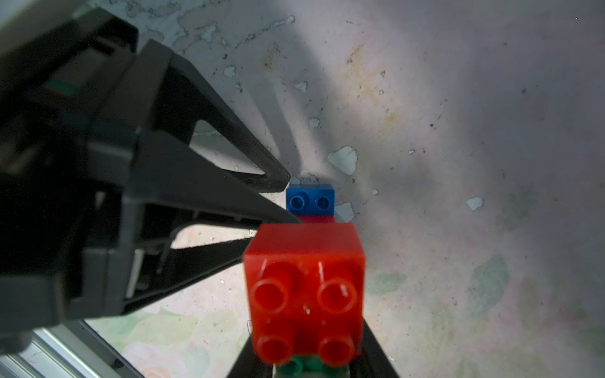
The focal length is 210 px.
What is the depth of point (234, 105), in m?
0.146
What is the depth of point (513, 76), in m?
0.140
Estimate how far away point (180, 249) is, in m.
0.096
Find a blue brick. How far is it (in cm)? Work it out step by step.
Pixel: (309, 200)
Endpoints: (286, 199), (334, 199)
Span in pixels = 334 - 286 = 48 px
Actual span: about 3.0 cm
Distance = focal length * actual span / span in pixels = 210 * 3.0 / 48 = 13.1 cm
